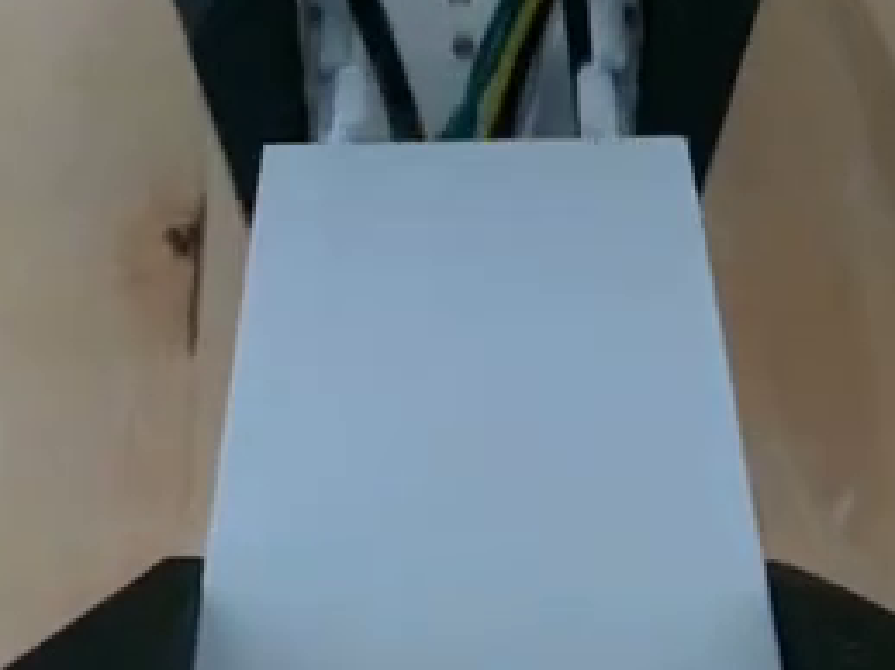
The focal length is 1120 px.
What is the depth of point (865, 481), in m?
0.16
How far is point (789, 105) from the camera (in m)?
0.21
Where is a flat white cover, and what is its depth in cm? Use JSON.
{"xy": [478, 609], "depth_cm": 9.5}
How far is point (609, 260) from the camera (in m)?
0.12
